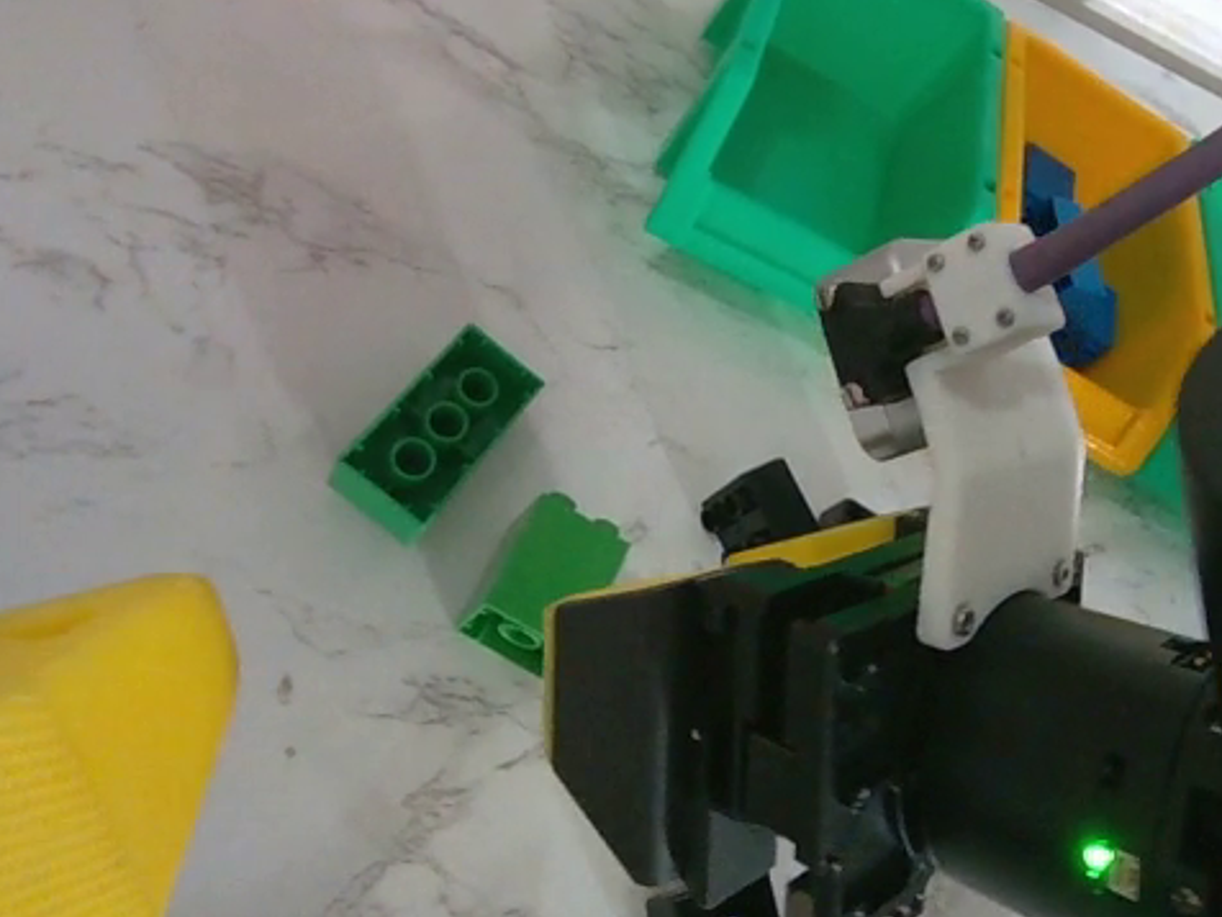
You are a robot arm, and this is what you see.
Let me know whether the long green lego near [440, 427] exceeds 4 centimetres in width. True or false? -> False.
What distance separates the yellow bin near [1064, 109] from the camera? I need it in cm. A rough figure will do. Just the number. -> 50
What depth does the camera see the long green lego near [440, 427] at? I need it in cm. A rough figure will do. Just the number. -> 31
Next, the distance between the long green lego near [440, 427] and the yellow bin near [1064, 109]. I need it in cm. A rough figure will do. Just the number. -> 35
